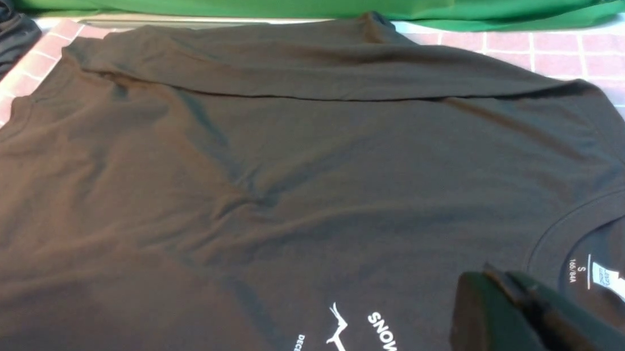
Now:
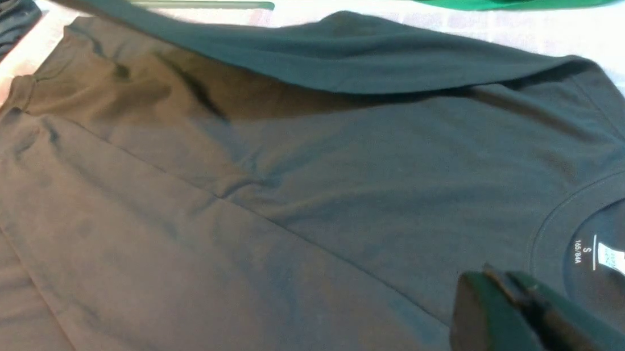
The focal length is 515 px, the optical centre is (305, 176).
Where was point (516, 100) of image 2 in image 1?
[513, 120]
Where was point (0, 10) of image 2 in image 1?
[0, 30]
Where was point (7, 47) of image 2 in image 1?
[6, 67]
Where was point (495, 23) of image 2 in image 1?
[489, 43]
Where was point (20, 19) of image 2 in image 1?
[20, 38]
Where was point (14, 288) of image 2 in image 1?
[9, 308]
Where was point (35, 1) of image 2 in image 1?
[35, 21]
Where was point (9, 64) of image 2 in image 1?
[9, 83]
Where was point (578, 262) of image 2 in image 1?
[572, 281]
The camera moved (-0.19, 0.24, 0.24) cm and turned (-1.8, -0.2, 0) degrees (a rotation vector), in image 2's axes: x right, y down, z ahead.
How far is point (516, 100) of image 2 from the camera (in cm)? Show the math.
In image 1: (513, 120)
Lens distortion: small
Without the rotation = (513, 120) rotated by (1.8, 0.2, 0) degrees = (516, 103)
Shift in y = 103 - 100 = 3 px, too small to triangulate
Estimated depth ≈ 47.5 cm
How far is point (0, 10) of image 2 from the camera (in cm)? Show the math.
In image 1: (0, 30)
Lens distortion: small
Without the rotation = (0, 30) rotated by (1.8, 0.2, 0) degrees = (0, 13)
Shift in y = 13 - 10 = 3 px, too small to triangulate
Estimated depth ≈ 71.6 cm
